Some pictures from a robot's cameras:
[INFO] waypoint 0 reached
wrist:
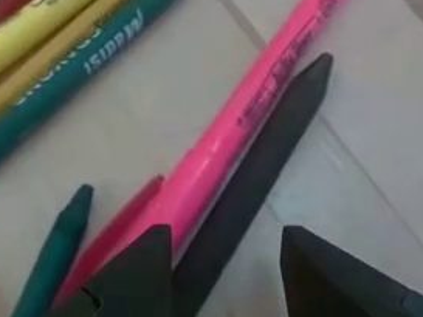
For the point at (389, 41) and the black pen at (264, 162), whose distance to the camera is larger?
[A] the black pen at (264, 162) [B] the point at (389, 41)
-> [B]
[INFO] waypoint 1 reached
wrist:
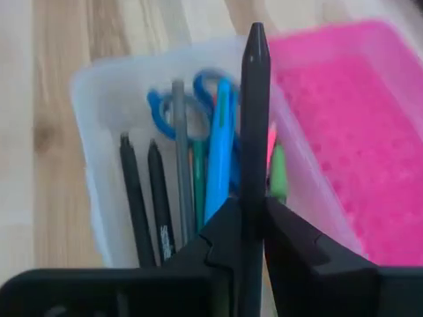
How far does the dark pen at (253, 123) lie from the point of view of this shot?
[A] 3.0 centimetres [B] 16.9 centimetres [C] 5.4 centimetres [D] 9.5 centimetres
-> [D]
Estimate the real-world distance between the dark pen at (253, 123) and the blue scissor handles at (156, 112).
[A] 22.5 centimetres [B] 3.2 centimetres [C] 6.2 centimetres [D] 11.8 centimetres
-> [D]
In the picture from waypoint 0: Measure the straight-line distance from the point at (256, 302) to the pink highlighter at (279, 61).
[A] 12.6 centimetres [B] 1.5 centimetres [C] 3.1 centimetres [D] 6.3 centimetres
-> [D]
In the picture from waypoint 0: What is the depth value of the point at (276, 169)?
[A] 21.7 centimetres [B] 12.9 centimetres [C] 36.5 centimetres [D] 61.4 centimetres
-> [B]
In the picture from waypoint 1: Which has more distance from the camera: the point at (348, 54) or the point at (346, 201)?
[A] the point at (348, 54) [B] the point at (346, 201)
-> [A]
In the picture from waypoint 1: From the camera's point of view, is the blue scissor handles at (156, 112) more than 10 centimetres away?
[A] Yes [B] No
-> [A]
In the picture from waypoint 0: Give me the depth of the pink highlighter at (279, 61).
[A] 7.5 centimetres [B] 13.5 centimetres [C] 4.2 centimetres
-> [B]
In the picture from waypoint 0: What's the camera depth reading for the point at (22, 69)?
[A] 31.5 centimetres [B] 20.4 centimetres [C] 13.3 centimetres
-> [C]
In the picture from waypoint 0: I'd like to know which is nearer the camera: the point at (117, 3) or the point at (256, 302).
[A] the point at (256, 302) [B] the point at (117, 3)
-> [A]
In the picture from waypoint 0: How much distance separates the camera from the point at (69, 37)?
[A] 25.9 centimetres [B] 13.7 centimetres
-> [B]
